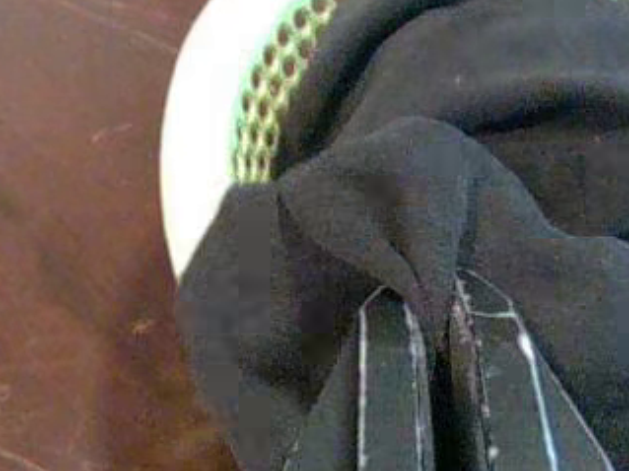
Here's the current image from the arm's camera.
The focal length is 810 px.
basket visible? Format: JSON
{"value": true}
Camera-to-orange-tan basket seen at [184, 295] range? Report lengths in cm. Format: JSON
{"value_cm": null}
Not the pixel distance, the real one: how far is pixel [488, 422] from pixel [109, 136]? Report lengths in cm. Format: JSON
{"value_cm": 27.3}
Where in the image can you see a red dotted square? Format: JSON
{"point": null}
